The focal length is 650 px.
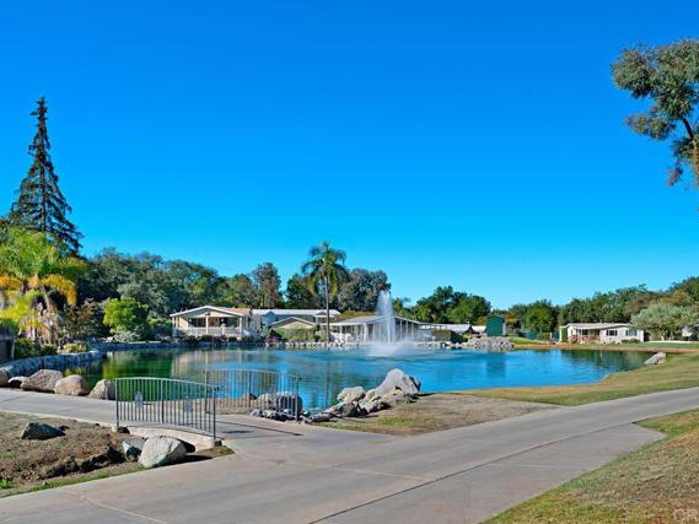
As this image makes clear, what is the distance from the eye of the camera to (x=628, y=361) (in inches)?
2080

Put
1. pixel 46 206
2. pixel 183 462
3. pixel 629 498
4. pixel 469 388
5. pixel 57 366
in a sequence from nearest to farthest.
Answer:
pixel 629 498
pixel 183 462
pixel 469 388
pixel 57 366
pixel 46 206

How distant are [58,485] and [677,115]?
46.7 ft

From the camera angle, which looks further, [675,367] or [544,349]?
[544,349]

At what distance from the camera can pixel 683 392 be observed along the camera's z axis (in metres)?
20.9

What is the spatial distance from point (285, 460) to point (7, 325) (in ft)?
121

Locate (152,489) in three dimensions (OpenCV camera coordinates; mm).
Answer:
(-2675, 3093, 8766)

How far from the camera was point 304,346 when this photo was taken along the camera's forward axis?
79454mm

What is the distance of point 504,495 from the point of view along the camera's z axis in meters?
8.22

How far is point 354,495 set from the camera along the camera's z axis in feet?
27.5

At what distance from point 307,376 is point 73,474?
87.7ft

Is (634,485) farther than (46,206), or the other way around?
(46,206)

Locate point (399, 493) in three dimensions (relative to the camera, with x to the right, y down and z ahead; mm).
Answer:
(658, 3036, 8451)

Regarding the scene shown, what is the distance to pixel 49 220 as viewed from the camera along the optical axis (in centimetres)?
7365

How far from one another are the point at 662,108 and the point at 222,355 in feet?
170

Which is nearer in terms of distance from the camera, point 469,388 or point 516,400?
point 516,400

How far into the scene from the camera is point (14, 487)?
9318 millimetres

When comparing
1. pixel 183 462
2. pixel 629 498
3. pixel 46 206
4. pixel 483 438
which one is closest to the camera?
pixel 629 498

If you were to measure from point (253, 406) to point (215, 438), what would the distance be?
6.21 meters

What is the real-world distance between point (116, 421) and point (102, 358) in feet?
137

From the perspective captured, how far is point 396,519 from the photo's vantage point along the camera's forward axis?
7.28 metres

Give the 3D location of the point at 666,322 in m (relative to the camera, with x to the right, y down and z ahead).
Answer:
(39.00, 7.41, 79.84)

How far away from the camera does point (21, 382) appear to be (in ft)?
73.0
